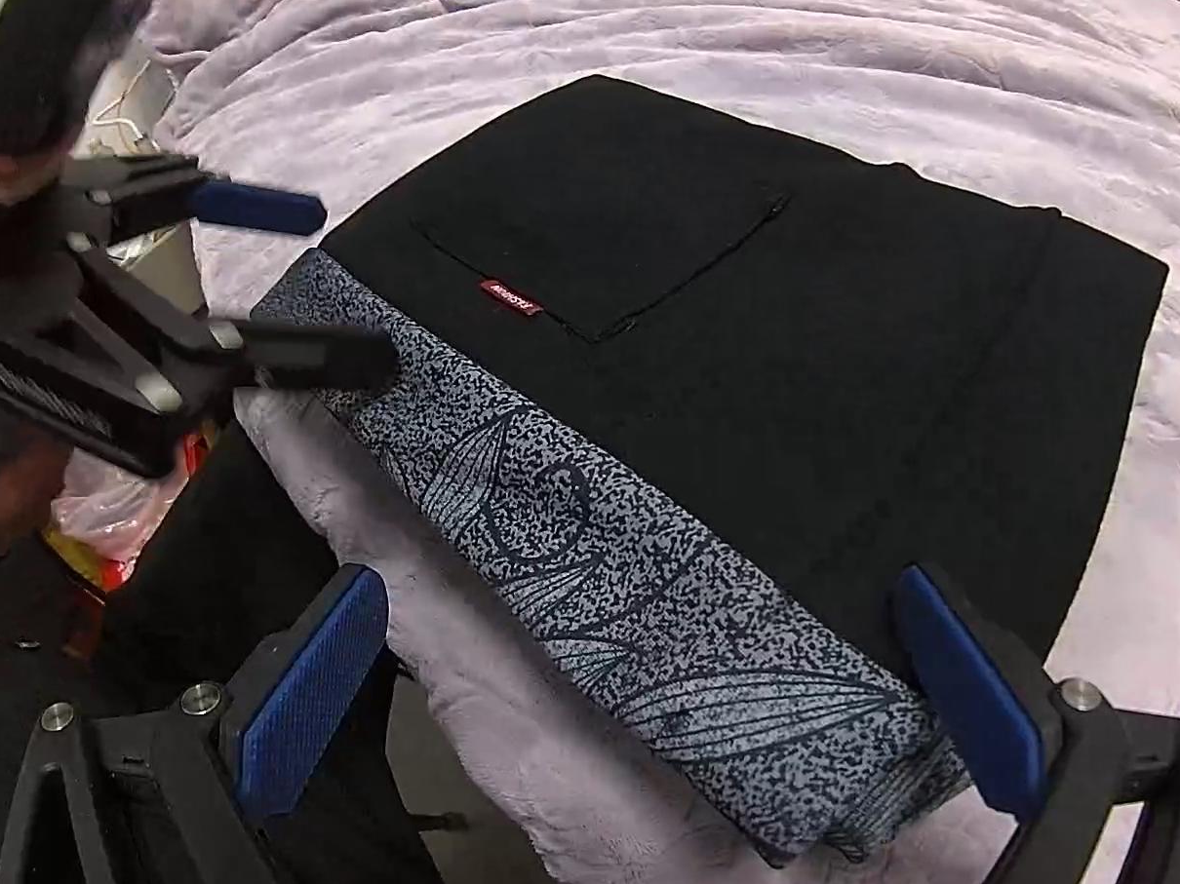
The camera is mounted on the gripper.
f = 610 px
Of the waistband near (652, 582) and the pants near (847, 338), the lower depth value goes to the waistband.
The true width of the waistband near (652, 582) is 0.043 m.
